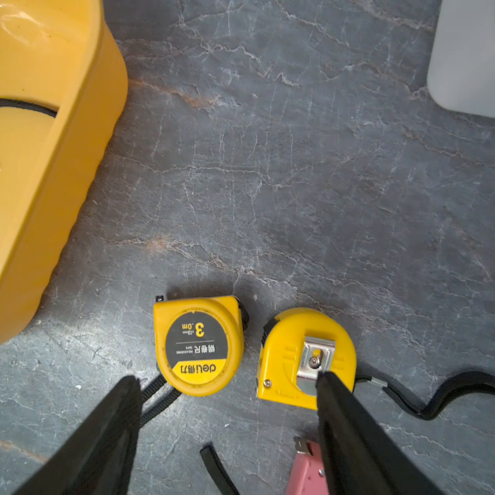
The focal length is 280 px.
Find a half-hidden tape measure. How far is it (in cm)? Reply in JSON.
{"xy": [307, 344], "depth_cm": 16.7}
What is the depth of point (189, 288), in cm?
19.9
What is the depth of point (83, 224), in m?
0.205
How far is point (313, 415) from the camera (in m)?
0.192
